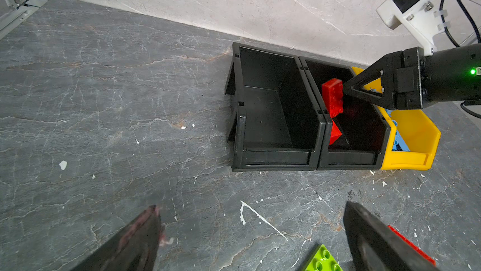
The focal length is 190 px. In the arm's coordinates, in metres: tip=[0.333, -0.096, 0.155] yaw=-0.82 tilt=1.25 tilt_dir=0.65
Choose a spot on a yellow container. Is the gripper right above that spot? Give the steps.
Yellow container: at (420, 133)
Going straight down, the gripper lands at: (216, 266)
Error right in the picture ≈ 0.352 m
Error up in the picture ≈ 0.186 m
Picture right, in the arm's axes = (cos(yaw), sin(yaw)) = (cos(-0.82), sin(-0.82)) = (0.682, -0.731)
Picture up, in the arm's axes = (-sin(yaw), cos(yaw)) = (0.731, 0.682)
Move = error right × picture right + error up × picture up = 0.352 × (0.682, -0.731) + 0.186 × (0.731, 0.682) = (0.376, -0.130) m
Target = tip + move = (0.333, -0.096) + (0.376, -0.130) = (0.709, -0.226) m
Distance to move = √(0.376² + (-0.130)²) = 0.398 m
Lined up (within 0.02 m)? 0.398 ≥ 0.02, so no
